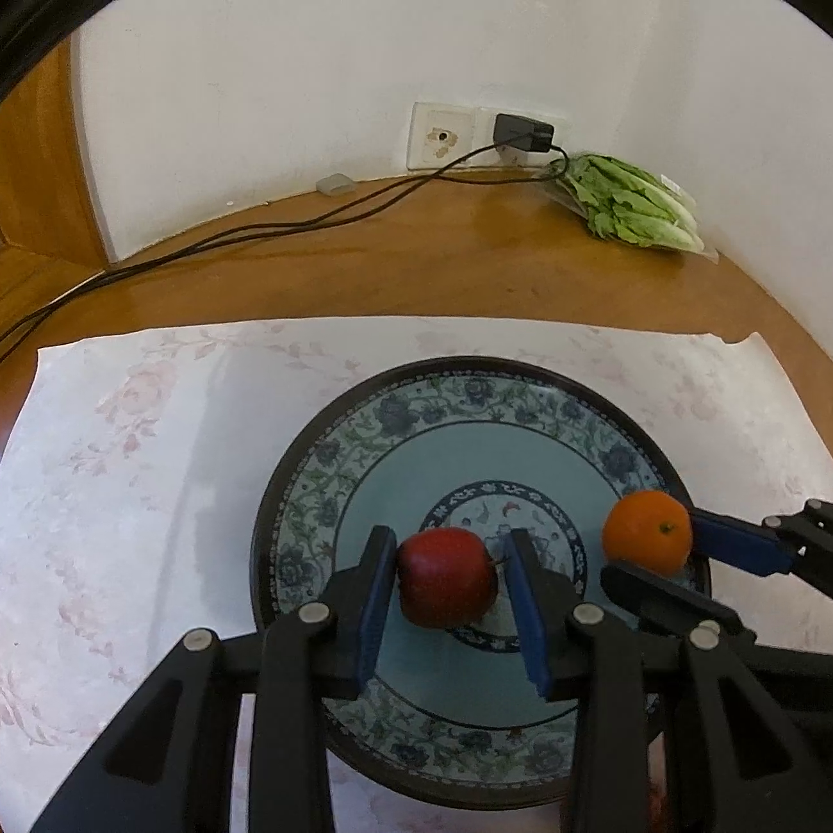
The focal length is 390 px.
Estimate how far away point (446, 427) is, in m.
0.166
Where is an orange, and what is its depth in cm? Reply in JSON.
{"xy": [645, 530], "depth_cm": 12.3}
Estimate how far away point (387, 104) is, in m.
0.295
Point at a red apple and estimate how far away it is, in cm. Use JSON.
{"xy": [445, 577], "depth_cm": 10.4}
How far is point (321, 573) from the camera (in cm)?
12.3
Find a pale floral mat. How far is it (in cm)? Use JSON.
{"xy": [111, 512], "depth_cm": 12.2}
